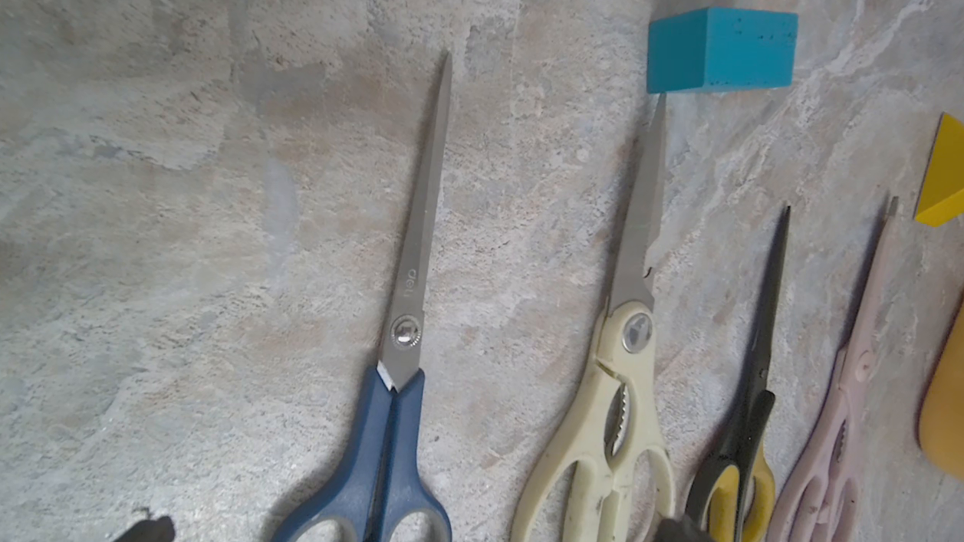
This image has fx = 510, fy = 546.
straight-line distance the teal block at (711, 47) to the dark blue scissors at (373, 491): 180 millimeters
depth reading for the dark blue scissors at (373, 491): 170 millimeters
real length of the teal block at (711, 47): 54 millimeters
